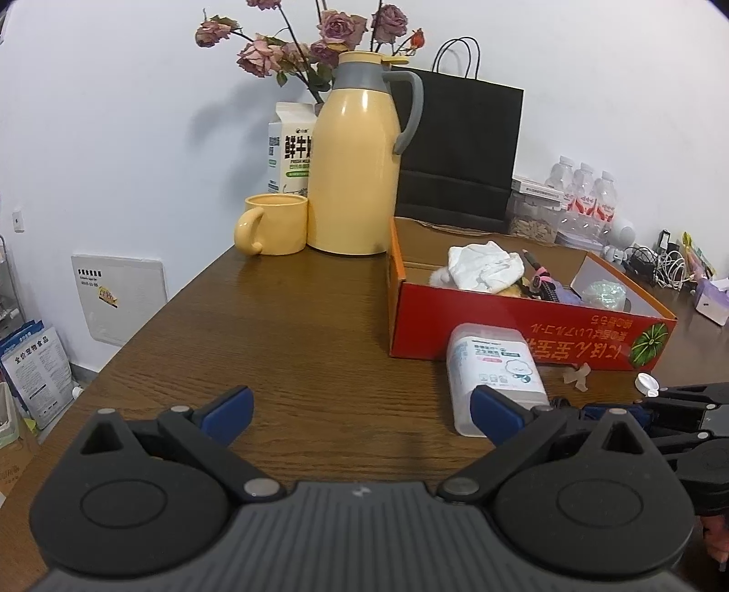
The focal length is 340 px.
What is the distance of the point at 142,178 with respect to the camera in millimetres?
711

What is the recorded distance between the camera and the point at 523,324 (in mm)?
262

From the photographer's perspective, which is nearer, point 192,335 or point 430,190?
point 192,335

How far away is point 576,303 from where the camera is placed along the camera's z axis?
340mm

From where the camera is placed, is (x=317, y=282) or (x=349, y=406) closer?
(x=349, y=406)

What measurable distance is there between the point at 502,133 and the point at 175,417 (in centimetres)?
64.2

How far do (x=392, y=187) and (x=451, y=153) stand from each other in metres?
0.18

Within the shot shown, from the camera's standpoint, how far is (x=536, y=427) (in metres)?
0.08

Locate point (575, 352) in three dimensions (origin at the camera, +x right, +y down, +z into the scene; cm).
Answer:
(20.2, 4.6, 27.7)

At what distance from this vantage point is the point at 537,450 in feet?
0.23

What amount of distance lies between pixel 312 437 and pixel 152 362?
0.16 m

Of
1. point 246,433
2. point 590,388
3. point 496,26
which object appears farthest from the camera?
point 496,26

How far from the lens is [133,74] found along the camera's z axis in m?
0.58

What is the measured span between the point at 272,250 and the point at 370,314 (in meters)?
0.21

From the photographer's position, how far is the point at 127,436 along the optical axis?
0.07 metres

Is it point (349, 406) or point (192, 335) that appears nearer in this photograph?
point (349, 406)

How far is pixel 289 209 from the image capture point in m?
0.46

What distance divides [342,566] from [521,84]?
818 millimetres

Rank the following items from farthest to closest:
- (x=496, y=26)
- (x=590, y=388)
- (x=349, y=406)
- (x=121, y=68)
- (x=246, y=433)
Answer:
1. (x=121, y=68)
2. (x=496, y=26)
3. (x=590, y=388)
4. (x=349, y=406)
5. (x=246, y=433)

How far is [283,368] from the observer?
264 millimetres

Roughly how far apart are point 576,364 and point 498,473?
0.28 metres

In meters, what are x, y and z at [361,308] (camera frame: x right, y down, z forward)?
(-0.001, 0.005, 0.362)

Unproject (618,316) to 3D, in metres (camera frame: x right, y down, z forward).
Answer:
(0.239, 0.012, 0.254)
